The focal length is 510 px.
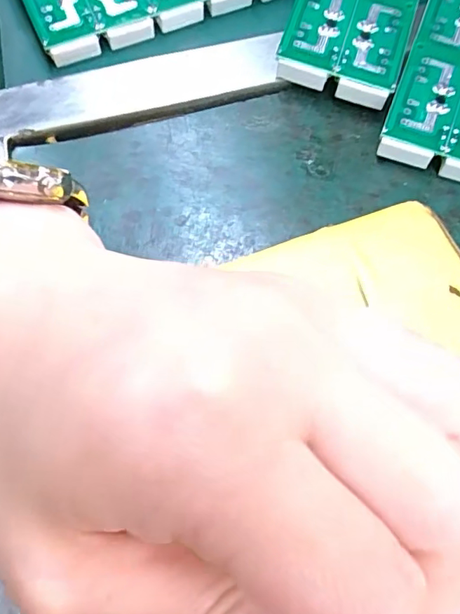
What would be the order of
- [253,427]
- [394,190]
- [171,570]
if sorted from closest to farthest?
[253,427], [171,570], [394,190]

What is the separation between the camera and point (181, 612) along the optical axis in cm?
9.4

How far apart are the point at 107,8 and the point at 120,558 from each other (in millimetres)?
247

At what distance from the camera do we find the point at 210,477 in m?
0.07

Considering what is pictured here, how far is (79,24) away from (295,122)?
0.11m

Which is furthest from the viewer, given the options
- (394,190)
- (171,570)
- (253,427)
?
(394,190)

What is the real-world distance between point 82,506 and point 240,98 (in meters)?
0.21

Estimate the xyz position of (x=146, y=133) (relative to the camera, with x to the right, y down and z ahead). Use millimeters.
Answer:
(-37, -78, 234)

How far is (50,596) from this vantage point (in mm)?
85

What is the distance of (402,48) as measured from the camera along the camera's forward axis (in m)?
0.23

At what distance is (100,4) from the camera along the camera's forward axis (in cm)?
24.8

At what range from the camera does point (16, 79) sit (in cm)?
24.4

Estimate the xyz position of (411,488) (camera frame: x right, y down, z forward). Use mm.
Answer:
(30, 30, 82)

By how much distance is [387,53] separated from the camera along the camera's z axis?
0.23 meters

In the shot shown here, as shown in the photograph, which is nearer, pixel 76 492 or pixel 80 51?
pixel 76 492

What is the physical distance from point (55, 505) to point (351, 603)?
0.05 m

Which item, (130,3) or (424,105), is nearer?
(424,105)

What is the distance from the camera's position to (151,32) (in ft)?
0.83

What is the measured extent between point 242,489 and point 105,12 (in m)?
0.25

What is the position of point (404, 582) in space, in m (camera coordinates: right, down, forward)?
(0.026, 0.041, 0.074)

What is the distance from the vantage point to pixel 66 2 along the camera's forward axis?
24.8 centimetres
